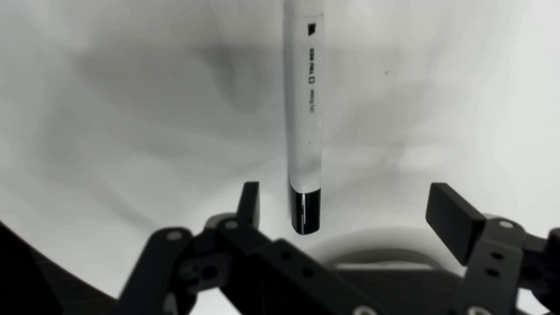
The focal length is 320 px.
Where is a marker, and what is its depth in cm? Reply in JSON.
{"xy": [304, 19], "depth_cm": 15.8}
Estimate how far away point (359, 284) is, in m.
0.089
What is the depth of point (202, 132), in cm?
18.6
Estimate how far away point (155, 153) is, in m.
0.190
